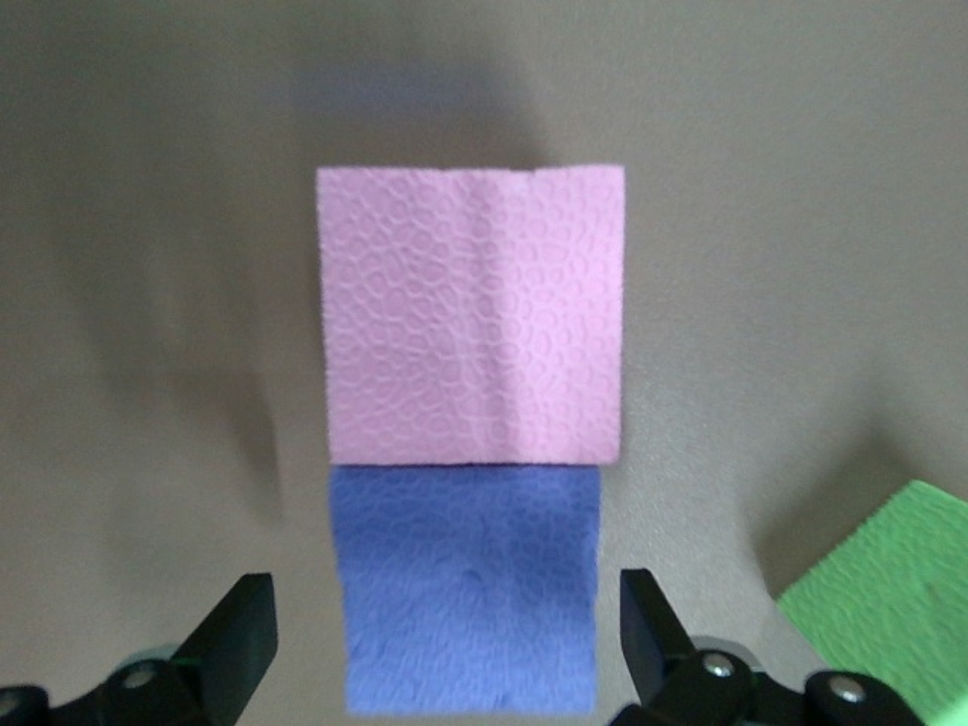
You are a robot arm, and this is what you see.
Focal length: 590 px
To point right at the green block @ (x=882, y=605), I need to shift 4.6 in right and 0.2 in down.
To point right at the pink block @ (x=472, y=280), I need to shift 0.3 in right and 3.2 in up.
